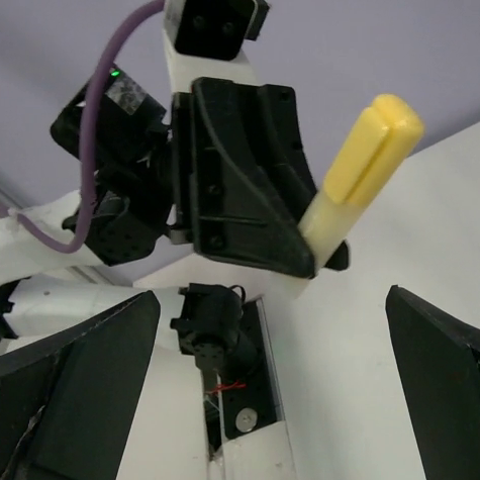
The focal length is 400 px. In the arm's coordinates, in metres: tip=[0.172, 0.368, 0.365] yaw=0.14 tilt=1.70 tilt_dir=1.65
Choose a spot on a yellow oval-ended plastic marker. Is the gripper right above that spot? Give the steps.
Yellow oval-ended plastic marker: pixel (386, 131)
Spot straight below the gripper: below the image
Offset right in the image ≈ 0.057 m
Offset up in the image ≈ 0.031 m
Image right, in the arm's axes = (cos(yaw), sin(yaw)) = (cos(0.14), sin(0.14)) = (0.990, 0.140)
Image up, in the arm's axes = (-sin(yaw), cos(yaw)) = (-0.140, 0.990)
Move = offset right · image right + offset up · image up = 0.057 · (0.990, 0.140) + 0.031 · (-0.140, 0.990) = (0.052, 0.039) m
New position = tip + move = (0.172, 0.368) + (0.052, 0.039) = (0.224, 0.407) m
Distance to move = √(0.052² + 0.039²) = 0.065 m
Lined up (within 0.02 m)? 0.065 ≥ 0.02, so no
